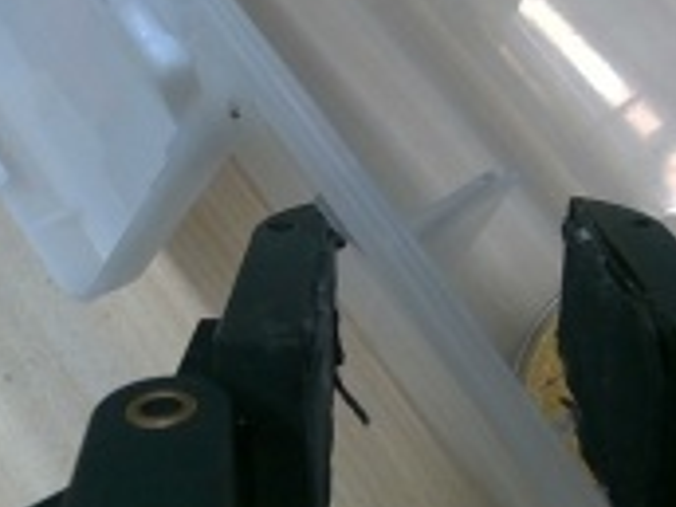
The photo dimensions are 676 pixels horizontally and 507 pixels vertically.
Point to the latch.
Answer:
(45, 76)

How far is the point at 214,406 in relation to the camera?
2.82 inches

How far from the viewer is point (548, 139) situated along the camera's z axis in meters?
0.195

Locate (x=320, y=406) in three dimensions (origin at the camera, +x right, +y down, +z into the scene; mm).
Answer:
(-2, 14, 82)

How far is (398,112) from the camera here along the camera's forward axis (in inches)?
7.74

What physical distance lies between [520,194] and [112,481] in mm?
145

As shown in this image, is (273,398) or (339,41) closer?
(273,398)

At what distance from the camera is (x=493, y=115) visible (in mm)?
197

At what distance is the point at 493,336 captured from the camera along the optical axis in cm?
18.6

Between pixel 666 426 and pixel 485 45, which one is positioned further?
pixel 485 45

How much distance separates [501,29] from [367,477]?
0.353 feet

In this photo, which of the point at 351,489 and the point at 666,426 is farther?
the point at 351,489

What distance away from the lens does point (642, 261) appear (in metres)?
0.087

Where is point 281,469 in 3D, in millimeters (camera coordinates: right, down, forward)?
(-5, 19, 77)

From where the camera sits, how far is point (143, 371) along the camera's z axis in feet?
0.605

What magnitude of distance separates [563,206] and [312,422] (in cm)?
13.0

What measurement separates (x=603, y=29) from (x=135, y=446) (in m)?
0.171

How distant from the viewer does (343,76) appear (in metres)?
0.199
